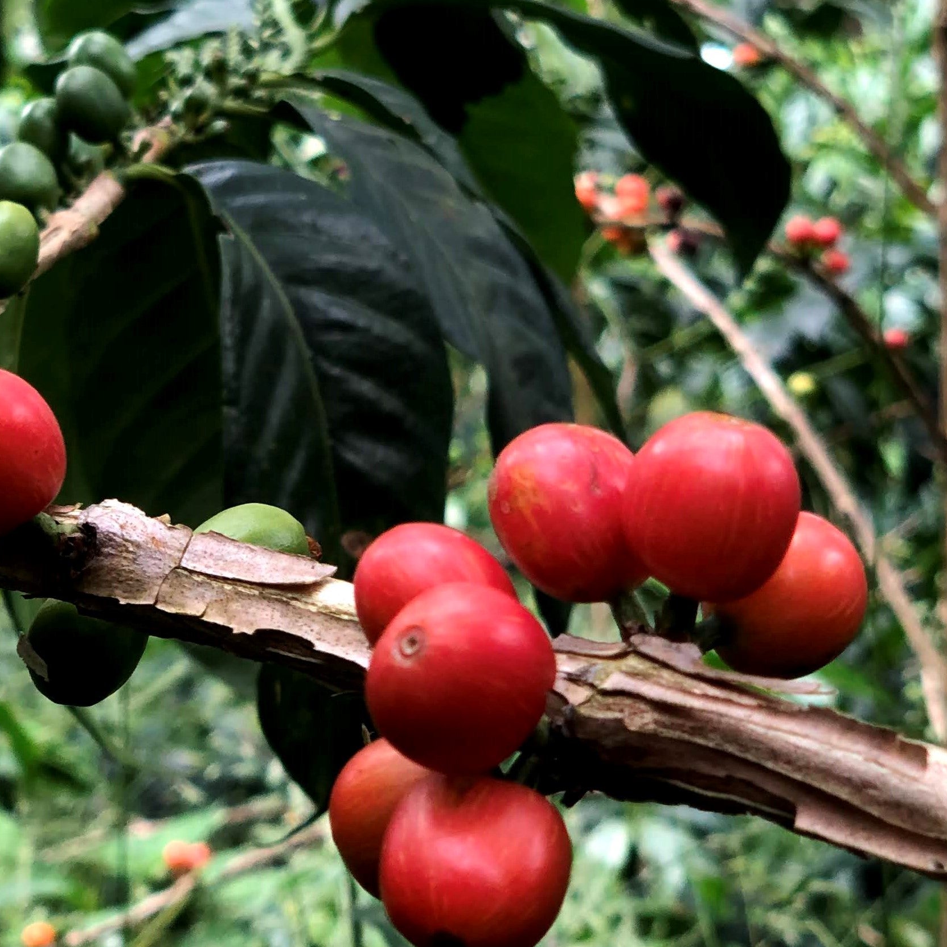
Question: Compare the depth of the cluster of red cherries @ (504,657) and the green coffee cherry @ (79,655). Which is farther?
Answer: the green coffee cherry

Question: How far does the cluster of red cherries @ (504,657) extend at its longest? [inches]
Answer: 1.8 inches

